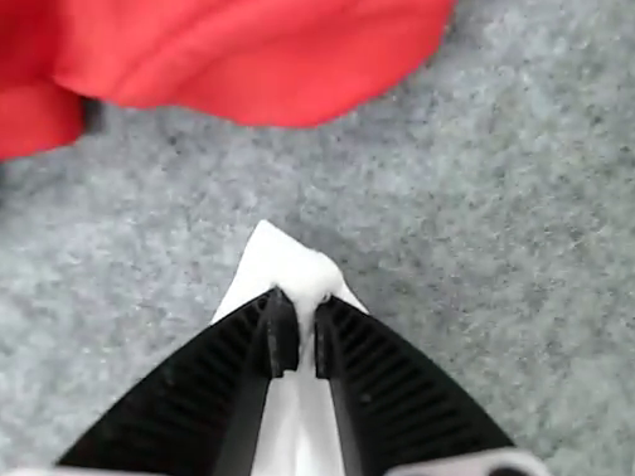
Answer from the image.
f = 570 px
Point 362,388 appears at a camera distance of 97 millimetres.
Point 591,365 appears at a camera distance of 134 millimetres.
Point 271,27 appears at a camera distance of 72 millimetres.
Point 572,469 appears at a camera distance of 143 millimetres.
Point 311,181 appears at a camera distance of 117 millimetres.
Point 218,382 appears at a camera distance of 99 millimetres.
